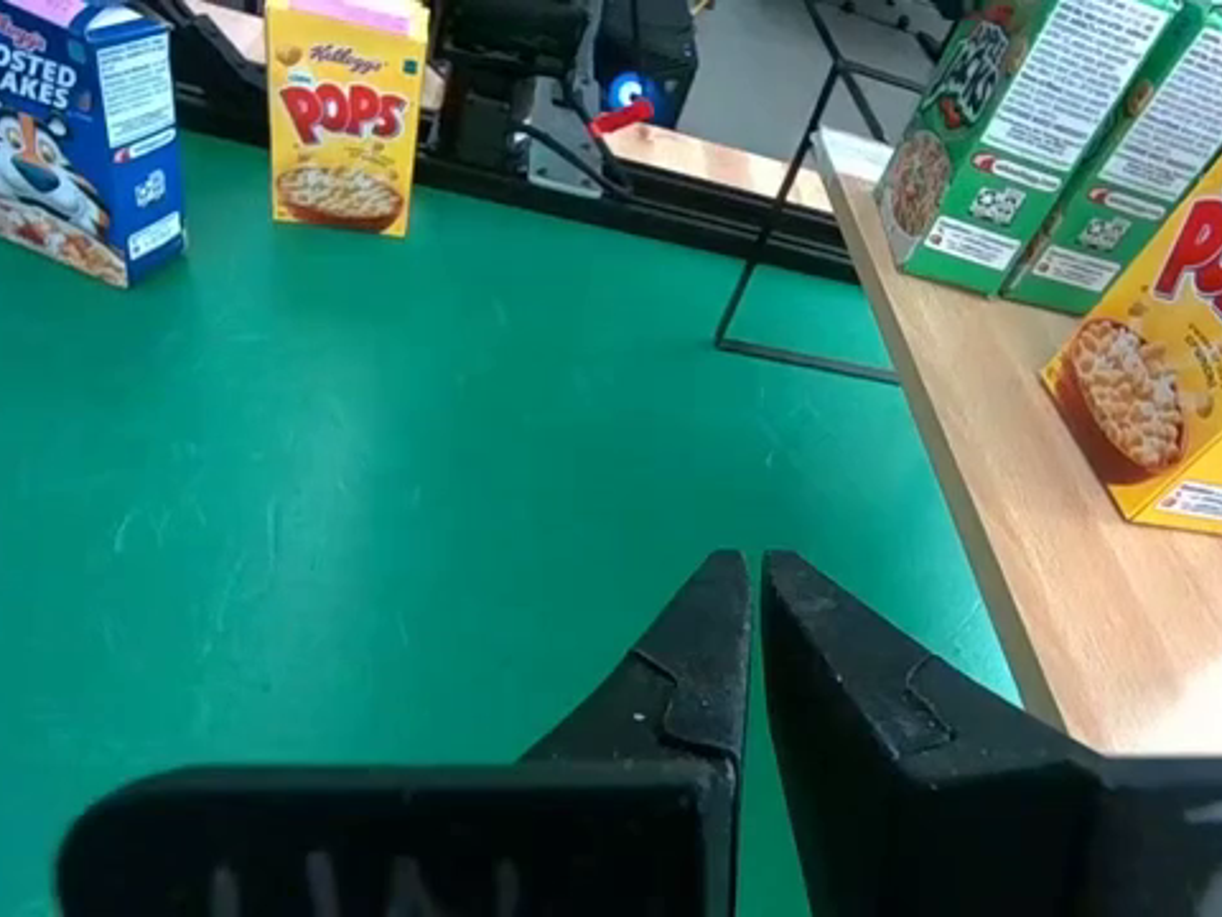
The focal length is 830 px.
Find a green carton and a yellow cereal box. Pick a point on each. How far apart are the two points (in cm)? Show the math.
Green carton: pixel (1042, 54), depth ≈ 27.3 cm
Yellow cereal box: pixel (347, 47), depth ≈ 40.6 cm
Offset across the image ≈ 29.4 cm
Depth offset = 40.6 - 27.3 = 13.3 cm
Straight-line distance = √(offset across the image² + depth offset²) = √(29.4² + 13.3²) = 32.3 cm
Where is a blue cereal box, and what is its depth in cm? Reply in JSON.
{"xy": [52, 62], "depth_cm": 32.6}
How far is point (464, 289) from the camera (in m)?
0.479
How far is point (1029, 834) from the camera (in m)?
0.039
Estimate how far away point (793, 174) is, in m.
0.454
